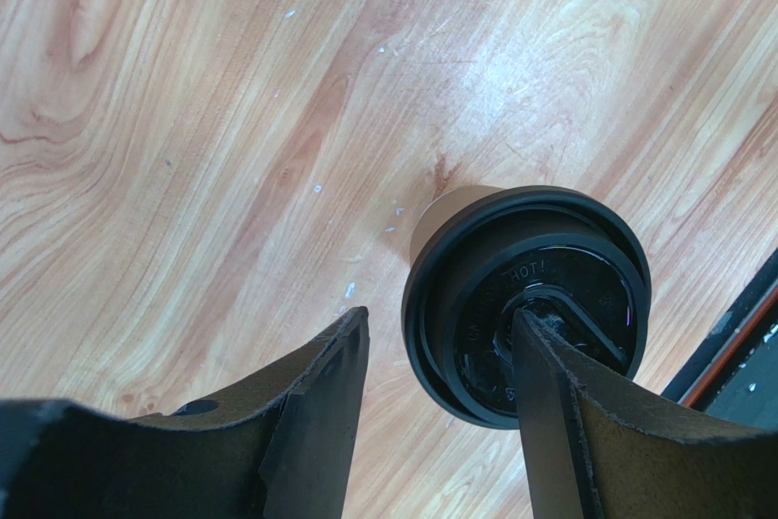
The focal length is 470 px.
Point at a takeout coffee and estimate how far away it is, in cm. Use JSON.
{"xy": [537, 271], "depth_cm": 13.8}
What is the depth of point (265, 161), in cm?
21.4
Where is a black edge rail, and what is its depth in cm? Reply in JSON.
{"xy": [775, 314], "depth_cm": 30.5}
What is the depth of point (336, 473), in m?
0.11
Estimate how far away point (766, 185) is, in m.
0.27
